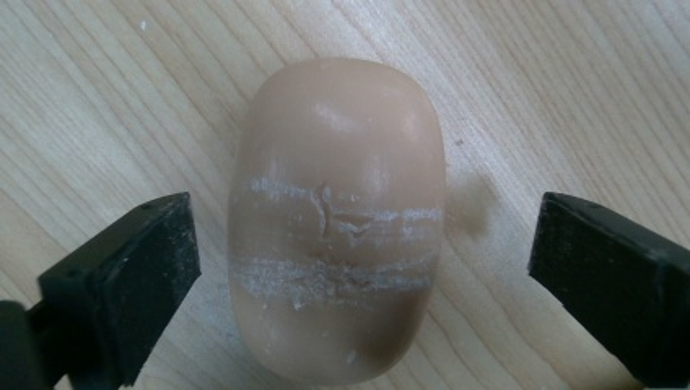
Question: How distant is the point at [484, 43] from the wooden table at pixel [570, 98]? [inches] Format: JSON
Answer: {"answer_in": 1.2}

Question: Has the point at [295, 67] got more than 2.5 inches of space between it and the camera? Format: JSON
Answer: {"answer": true}

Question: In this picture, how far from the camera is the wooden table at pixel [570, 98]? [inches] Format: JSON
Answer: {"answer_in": 4.2}

